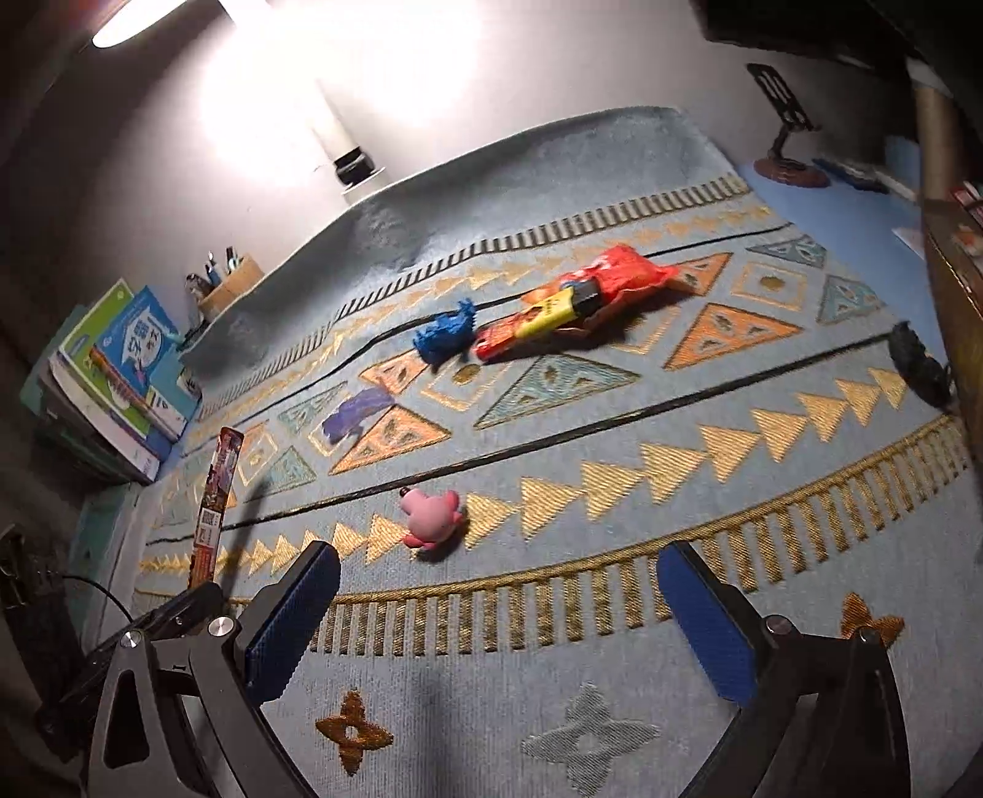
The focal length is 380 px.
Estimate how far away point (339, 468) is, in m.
0.221
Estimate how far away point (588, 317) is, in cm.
18.9
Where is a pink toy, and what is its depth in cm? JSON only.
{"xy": [435, 516], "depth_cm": 15.4}
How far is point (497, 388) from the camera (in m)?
0.207
